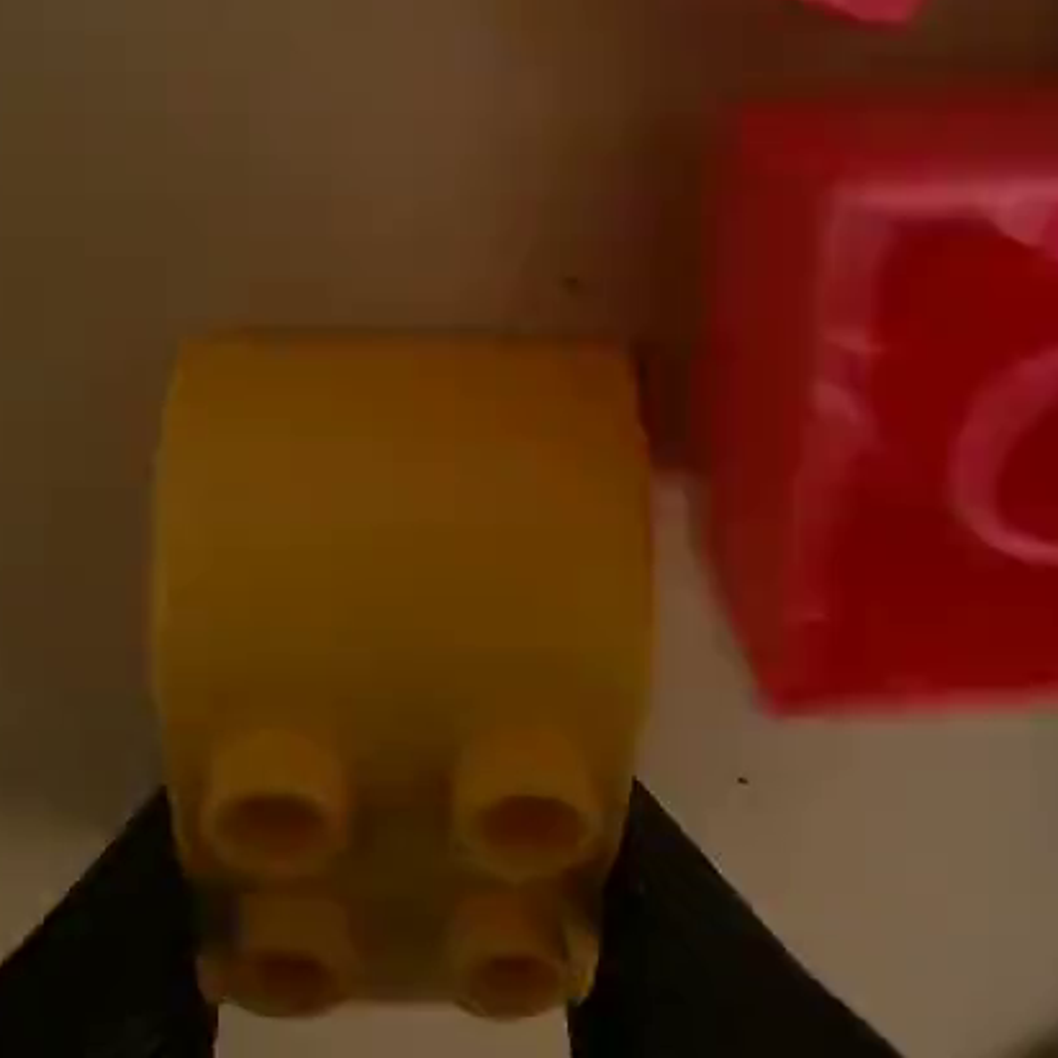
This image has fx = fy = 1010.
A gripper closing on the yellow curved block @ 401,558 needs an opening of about 3.2 centimeters.
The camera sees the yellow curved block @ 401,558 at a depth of 6.3 centimeters.
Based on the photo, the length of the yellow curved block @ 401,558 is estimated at 5.1 centimeters.
